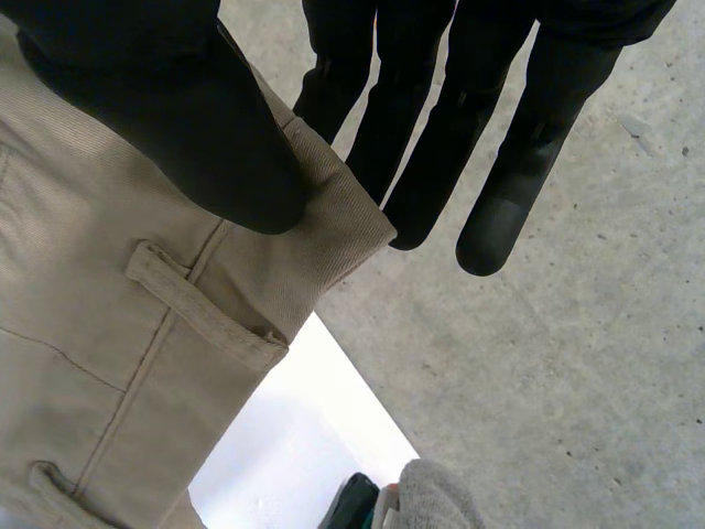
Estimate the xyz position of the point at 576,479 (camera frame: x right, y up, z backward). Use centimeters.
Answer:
(35.4, -34.0, -66.8)

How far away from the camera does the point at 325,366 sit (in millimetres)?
691

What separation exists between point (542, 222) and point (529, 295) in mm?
115

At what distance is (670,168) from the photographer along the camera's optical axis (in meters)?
0.596

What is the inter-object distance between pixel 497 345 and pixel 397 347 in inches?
6.49

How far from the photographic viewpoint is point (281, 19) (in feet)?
2.535

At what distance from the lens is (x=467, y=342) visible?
2.324 ft

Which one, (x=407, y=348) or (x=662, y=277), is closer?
(x=662, y=277)

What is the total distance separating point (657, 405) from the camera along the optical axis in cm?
62.4

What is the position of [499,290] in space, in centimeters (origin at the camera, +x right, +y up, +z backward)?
(23.8, -4.7, -68.5)

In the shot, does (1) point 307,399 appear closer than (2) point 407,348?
Yes

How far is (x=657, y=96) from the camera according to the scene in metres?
0.595

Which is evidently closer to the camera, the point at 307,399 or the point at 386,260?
the point at 307,399

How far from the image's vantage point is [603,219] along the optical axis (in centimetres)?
62.9

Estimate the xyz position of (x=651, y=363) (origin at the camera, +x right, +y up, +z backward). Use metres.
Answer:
(0.439, -0.148, -0.622)

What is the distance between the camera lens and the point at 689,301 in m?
0.602

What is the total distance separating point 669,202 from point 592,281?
0.148m

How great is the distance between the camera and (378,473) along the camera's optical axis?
612mm

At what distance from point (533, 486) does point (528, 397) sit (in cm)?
14.7

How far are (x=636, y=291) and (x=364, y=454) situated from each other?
457mm

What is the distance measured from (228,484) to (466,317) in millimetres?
443
